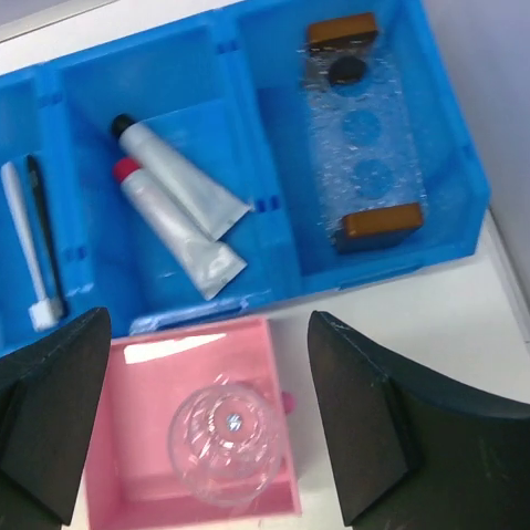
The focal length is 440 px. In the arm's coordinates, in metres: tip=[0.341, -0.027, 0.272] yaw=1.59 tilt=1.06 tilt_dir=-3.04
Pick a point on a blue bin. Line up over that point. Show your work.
Blue bin: pixel (169, 66)
Spot straight below the gripper: (253, 337)
Offset right in the picture ≈ -0.067 m
Offset up in the picture ≈ 0.238 m
Picture right, in the arm's axes = (cos(yaw), sin(yaw)) = (cos(1.59), sin(1.59)) = (-0.019, 1.000)
Picture up, in the arm's axes = (-sin(yaw), cos(yaw)) = (-1.000, -0.019)
Move = offset right * picture right + offset up * picture up = -0.067 * (-0.019, 1.000) + 0.238 * (-1.000, -0.019) = (-0.237, -0.072) m
Target = tip + move = (0.341, -0.027) + (-0.237, -0.072) = (0.104, -0.099) m
Distance to move = sqrt((-0.237)^2 + (-0.072)^2) = 0.248 m
Lined up to begin with (within 0.02 m)? 0.248 >= 0.02, so no
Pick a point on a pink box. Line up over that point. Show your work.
Pink box: pixel (135, 492)
Spot straight below the gripper: (253, 337)
Offset right in the picture ≈ -0.111 m
Offset up in the picture ≈ -0.142 m
Picture right, in the arm's axes = (cos(yaw), sin(yaw)) = (cos(1.59), sin(1.59)) = (-0.019, 1.000)
Picture up, in the arm's axes = (-sin(yaw), cos(yaw)) = (-1.000, -0.019)
Move = offset right * picture right + offset up * picture up = -0.111 * (-0.019, 1.000) + (-0.142) * (-1.000, -0.019) = (0.144, -0.108) m
Target = tip + move = (0.341, -0.027) + (0.144, -0.108) = (0.485, -0.135) m
Distance to move = sqrt(0.144^2 + (-0.108)^2) = 0.180 m
Lined up to begin with (within 0.02 m)? 0.180 >= 0.02, so no
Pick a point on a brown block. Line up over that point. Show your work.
Brown block: pixel (356, 30)
Spot straight below the gripper: (253, 337)
Offset right in the picture ≈ 0.095 m
Offset up in the picture ≈ 0.249 m
Picture right, in the arm's axes = (cos(yaw), sin(yaw)) = (cos(1.59), sin(1.59)) = (-0.019, 1.000)
Picture up, in the arm's axes = (-sin(yaw), cos(yaw)) = (-1.000, -0.019)
Move = offset right * picture right + offset up * picture up = 0.095 * (-0.019, 1.000) + 0.249 * (-1.000, -0.019) = (-0.251, 0.090) m
Target = tip + move = (0.341, -0.027) + (-0.251, 0.090) = (0.090, 0.063) m
Distance to move = sqrt((-0.251)^2 + 0.090^2) = 0.267 m
Lined up to begin with (within 0.02 m)? 0.267 >= 0.02, so no
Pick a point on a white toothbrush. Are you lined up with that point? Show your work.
White toothbrush: pixel (47, 310)
Spot straight below the gripper: (253, 337)
Offset right in the picture ≈ -0.201 m
Offset up in the picture ≈ 0.027 m
Picture right, in the arm's axes = (cos(yaw), sin(yaw)) = (cos(1.59), sin(1.59)) = (-0.019, 1.000)
Picture up, in the arm's axes = (-sin(yaw), cos(yaw)) = (-1.000, -0.019)
Move = offset right * picture right + offset up * picture up = -0.201 * (-0.019, 1.000) + 0.027 * (-1.000, -0.019) = (-0.023, -0.202) m
Target = tip + move = (0.341, -0.027) + (-0.023, -0.202) = (0.318, -0.229) m
Distance to move = sqrt((-0.023)^2 + (-0.202)^2) = 0.203 m
Lined up (within 0.02 m)? 0.203 >= 0.02, so no
